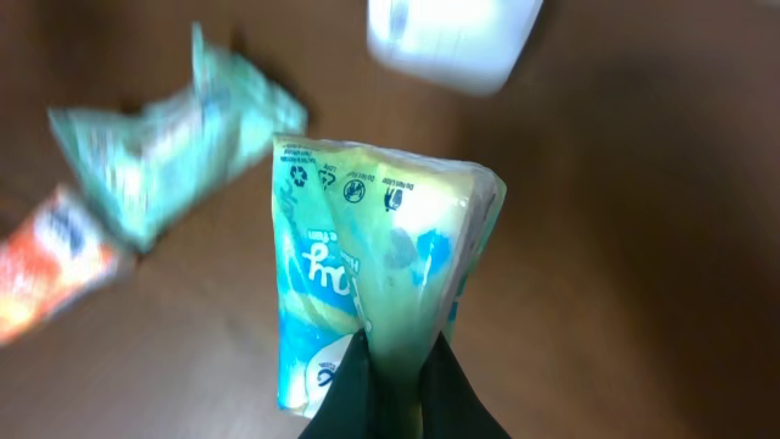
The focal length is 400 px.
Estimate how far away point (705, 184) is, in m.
0.24
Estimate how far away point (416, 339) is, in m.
0.08
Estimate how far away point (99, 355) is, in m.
0.23
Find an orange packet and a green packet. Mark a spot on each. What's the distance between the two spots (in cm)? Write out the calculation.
Orange packet: pixel (61, 255), depth ≈ 20.8 cm
Green packet: pixel (152, 159), depth ≈ 20.9 cm
Gap in the image plane ≈ 7.1 cm
Depth gap = 20.9 − 20.8 = 0.1 cm
Total distance = √(gap in the image plane² + depth gap²) = √(7.1² + 0.1²) = 7.1 cm
